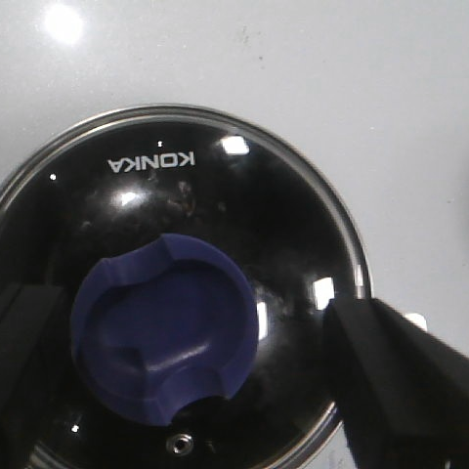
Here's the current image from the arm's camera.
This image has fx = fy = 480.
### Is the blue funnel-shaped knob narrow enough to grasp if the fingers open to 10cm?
yes

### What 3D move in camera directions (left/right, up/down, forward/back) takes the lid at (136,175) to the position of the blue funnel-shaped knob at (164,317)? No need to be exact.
right by 1cm; down by 5cm; back by 4cm

